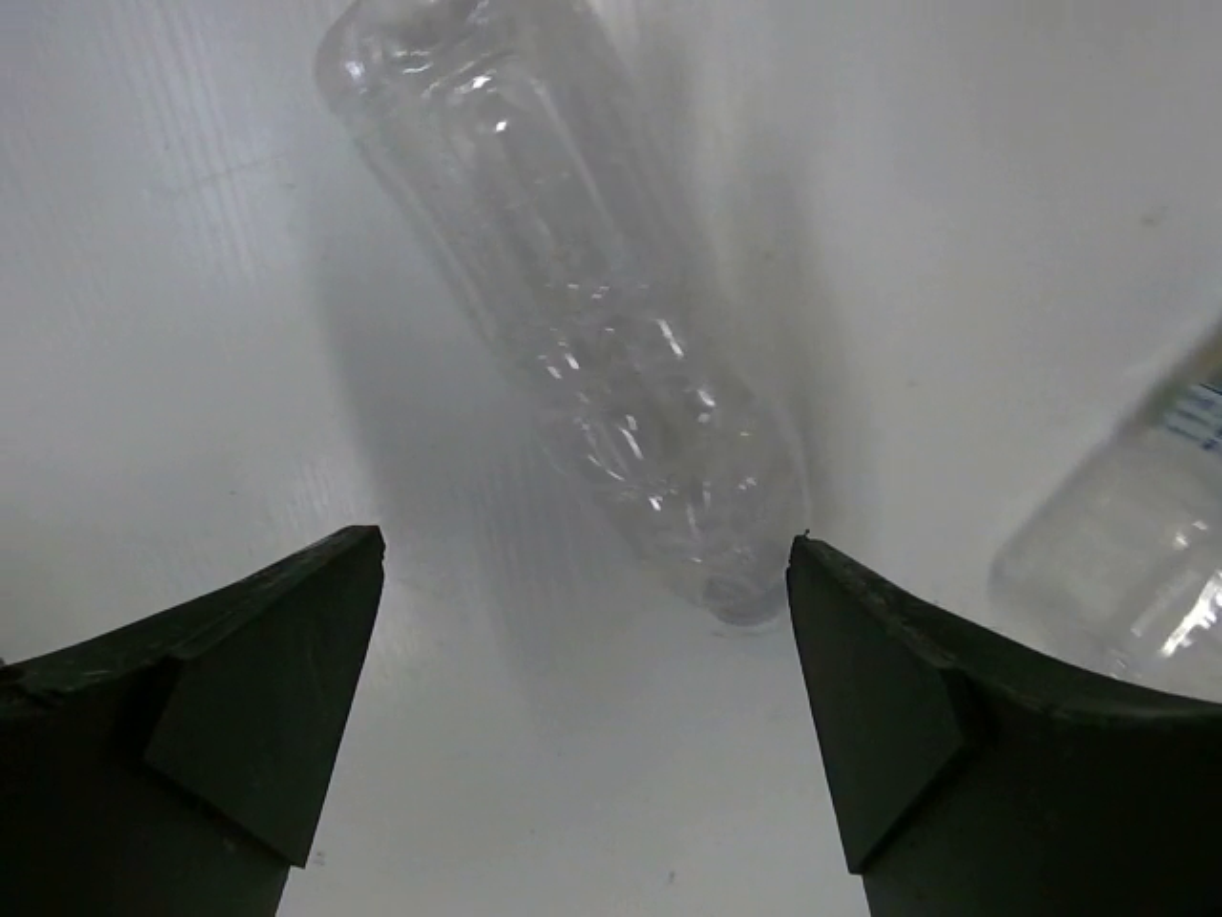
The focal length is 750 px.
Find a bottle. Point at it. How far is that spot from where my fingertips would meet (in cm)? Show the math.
Where the fingertips would meet: pixel (580, 549), depth: about 14.9 cm
Bottle: pixel (489, 113), depth: about 20.4 cm
Forward = object depth - fingertip depth = 20.4 - 14.9 = 5.5 cm
Right of the fingertips: about -2.7 cm
Down from the fingertips: about -11.3 cm
Total distance = sqrt(forward^2 + right^2 + down^2) = sqrt(5.5^2 + (-2.7)^2 + (-11.3)^2) = 12.9 cm
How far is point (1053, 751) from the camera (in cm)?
6.0
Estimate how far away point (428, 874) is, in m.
0.339
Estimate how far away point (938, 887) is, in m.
0.084
